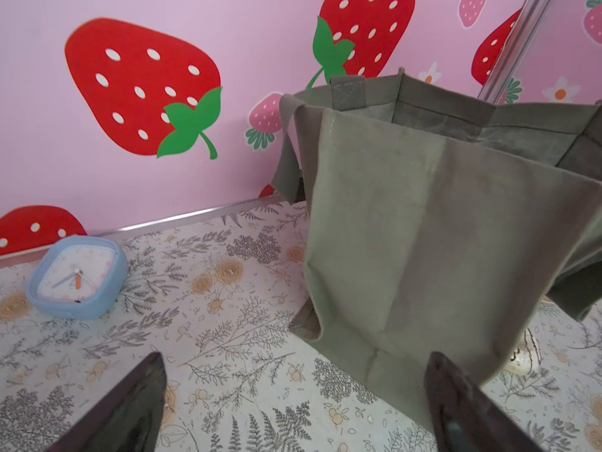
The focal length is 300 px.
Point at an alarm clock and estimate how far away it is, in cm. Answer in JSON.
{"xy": [74, 284], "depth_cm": 36.8}
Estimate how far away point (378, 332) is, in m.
0.322
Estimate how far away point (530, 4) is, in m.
0.590
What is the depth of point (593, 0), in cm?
52.8
